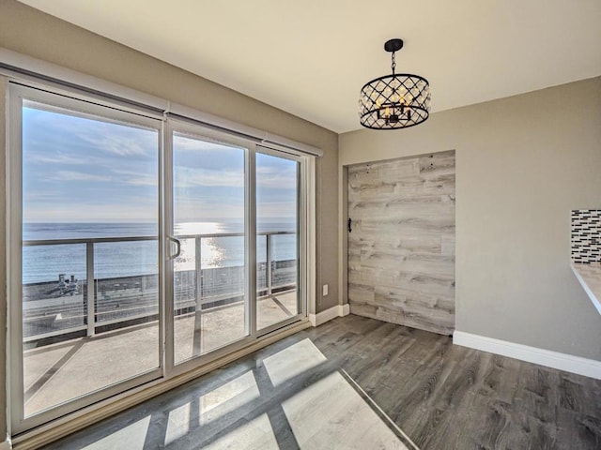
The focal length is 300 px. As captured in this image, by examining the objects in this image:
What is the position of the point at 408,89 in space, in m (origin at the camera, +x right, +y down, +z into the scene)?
(0.66, -0.82, 1.84)

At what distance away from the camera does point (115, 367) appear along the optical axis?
2105mm

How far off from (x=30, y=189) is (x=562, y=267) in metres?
3.89

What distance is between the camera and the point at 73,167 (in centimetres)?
192

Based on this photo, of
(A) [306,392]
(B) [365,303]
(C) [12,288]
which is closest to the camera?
(C) [12,288]

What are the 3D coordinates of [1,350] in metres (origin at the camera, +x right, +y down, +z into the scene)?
(-1.57, 0.66, 1.59)

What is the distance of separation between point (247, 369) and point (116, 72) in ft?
7.94

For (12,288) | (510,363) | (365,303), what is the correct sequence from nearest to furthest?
1. (12,288)
2. (510,363)
3. (365,303)

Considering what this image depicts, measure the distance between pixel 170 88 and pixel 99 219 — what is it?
3.59 feet

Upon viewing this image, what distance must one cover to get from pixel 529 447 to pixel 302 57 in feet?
9.18

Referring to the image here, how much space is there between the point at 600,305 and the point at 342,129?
308cm

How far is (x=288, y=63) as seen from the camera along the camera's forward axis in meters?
2.29

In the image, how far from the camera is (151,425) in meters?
1.86

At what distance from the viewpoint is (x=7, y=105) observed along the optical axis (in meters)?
1.62

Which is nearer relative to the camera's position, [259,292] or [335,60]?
[335,60]

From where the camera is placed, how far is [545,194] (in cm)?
262

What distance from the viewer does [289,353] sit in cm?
285

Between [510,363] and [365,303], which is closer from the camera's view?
[510,363]

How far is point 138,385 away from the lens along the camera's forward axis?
215 cm

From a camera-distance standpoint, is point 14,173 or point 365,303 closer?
point 14,173

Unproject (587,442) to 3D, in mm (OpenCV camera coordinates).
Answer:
(1617, 1231, 1712)

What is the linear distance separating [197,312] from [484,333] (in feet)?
8.86

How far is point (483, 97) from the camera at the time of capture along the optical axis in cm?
285
